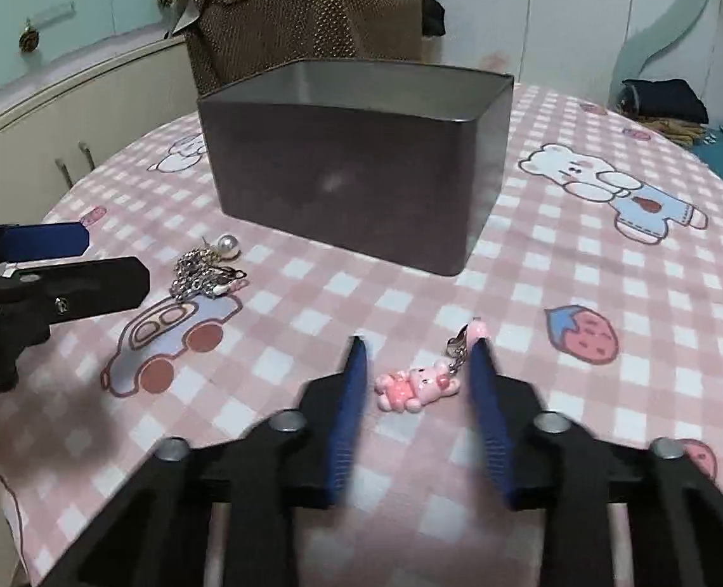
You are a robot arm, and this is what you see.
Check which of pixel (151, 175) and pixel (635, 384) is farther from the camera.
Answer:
pixel (151, 175)
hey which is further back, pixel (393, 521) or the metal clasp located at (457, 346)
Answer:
the metal clasp located at (457, 346)
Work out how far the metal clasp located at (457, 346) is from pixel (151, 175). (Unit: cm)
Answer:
26.3 cm
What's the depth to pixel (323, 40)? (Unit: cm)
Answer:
70.8 cm
